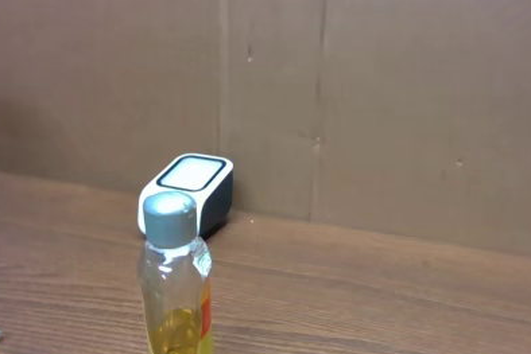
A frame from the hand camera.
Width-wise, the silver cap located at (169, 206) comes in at 30 millimetres.
